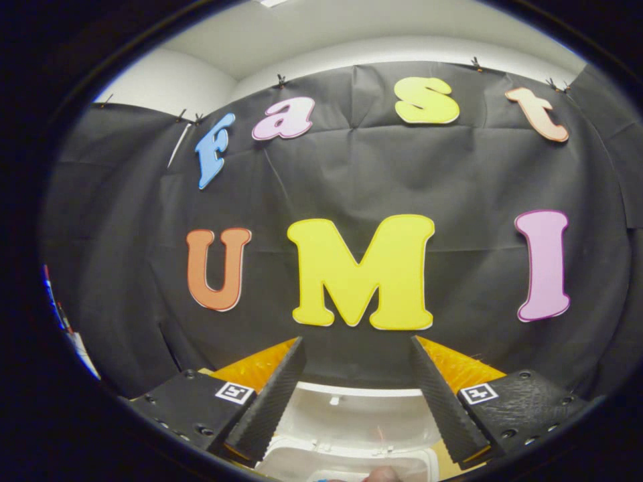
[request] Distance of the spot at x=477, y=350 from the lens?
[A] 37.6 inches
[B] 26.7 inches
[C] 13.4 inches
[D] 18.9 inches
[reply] [C]
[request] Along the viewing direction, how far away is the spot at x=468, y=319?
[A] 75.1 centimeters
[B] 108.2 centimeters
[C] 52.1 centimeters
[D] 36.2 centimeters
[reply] [D]
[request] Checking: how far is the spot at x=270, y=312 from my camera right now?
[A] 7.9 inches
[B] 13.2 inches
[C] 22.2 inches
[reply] [C]
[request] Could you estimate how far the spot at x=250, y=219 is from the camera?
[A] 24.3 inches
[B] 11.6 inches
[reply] [A]
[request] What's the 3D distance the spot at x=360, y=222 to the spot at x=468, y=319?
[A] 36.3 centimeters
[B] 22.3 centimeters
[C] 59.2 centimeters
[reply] [A]
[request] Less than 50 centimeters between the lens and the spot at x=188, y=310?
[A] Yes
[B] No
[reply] [B]
